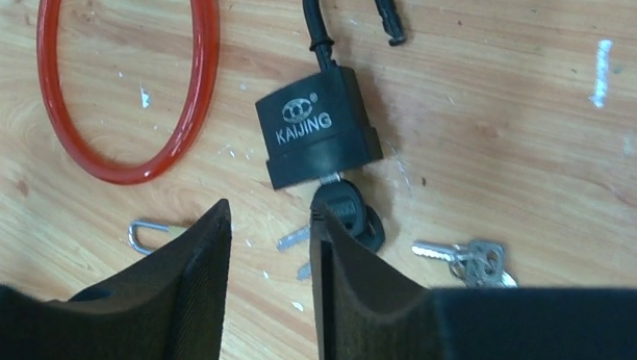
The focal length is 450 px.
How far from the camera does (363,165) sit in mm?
208

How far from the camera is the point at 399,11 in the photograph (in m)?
0.21

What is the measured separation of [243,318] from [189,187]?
8.9 cm

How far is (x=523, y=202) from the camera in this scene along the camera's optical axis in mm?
200

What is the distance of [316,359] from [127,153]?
0.18 meters

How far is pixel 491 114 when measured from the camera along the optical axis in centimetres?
19.9

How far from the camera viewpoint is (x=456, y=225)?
0.21 meters

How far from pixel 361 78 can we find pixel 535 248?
4.32 inches

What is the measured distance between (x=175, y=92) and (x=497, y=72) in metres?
0.19

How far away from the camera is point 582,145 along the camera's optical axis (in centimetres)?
18.7

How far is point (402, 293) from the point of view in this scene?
7.7 cm

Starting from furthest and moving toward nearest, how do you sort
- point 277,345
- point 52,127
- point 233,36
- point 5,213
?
1. point 5,213
2. point 52,127
3. point 277,345
4. point 233,36

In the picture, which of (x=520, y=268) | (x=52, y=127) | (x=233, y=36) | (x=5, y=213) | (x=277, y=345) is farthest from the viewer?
(x=5, y=213)

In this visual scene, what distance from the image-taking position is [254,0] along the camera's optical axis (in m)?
0.24

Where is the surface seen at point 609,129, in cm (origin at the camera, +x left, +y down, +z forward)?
(-11.4, -2.0, 18.2)

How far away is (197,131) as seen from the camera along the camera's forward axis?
271mm

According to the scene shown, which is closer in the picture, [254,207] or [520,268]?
[520,268]

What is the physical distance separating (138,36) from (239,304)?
0.609ft

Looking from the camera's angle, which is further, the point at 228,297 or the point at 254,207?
the point at 228,297

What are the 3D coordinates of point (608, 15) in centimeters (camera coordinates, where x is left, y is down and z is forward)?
(-11.1, -6.4, 17.5)

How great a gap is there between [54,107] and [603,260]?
353 mm

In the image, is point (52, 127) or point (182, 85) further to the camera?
point (52, 127)

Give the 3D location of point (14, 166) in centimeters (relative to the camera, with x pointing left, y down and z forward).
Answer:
(26.7, -1.1, 37.4)
